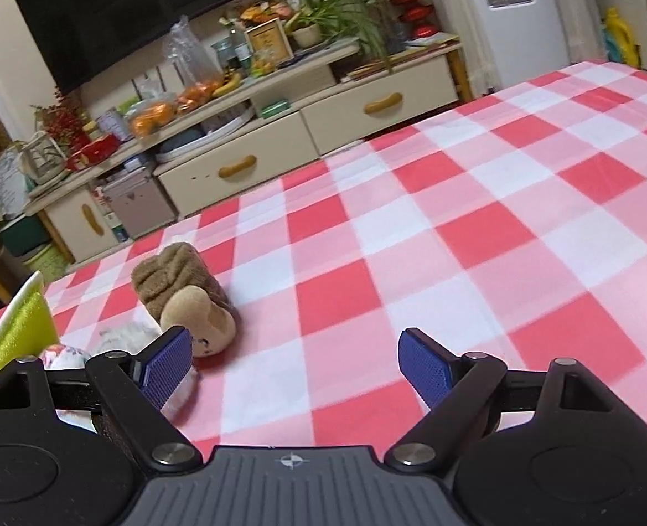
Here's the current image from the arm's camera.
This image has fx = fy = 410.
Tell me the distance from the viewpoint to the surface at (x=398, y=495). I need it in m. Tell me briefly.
From where the picture was taken, the surface at (x=398, y=495) is about 0.048 m away.
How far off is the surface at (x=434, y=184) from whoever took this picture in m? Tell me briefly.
The surface at (x=434, y=184) is at a depth of 0.316 m.
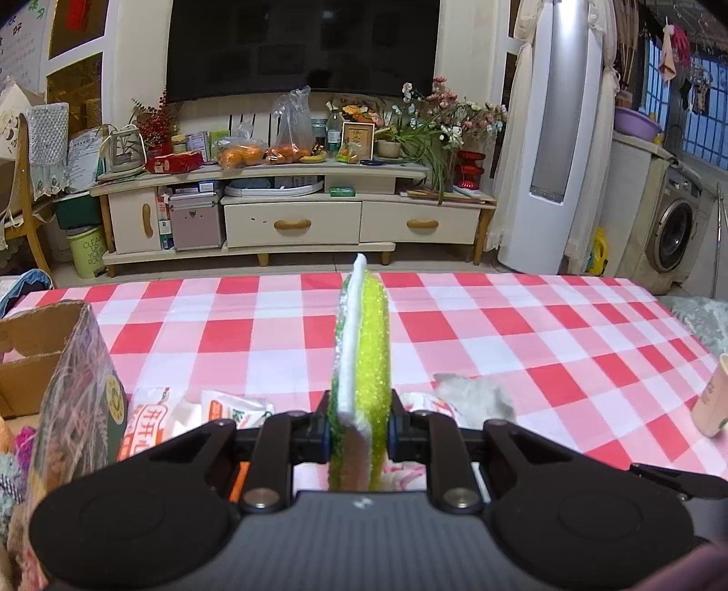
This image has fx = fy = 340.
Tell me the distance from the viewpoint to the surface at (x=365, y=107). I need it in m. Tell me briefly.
From where the picture was taken, the surface at (x=365, y=107) is about 1.254 m away.
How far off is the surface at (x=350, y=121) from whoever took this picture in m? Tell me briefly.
The surface at (x=350, y=121) is at a depth of 1.231 m.
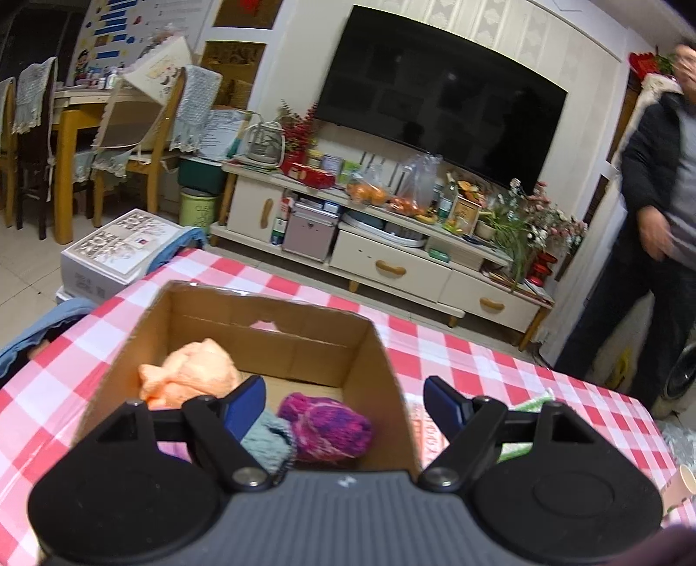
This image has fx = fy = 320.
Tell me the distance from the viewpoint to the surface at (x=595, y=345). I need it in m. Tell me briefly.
From where the picture was taken, the surface at (x=595, y=345) is about 1.218 m away.
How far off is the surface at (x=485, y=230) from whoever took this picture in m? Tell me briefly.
The surface at (x=485, y=230) is at a depth of 1.401 m.
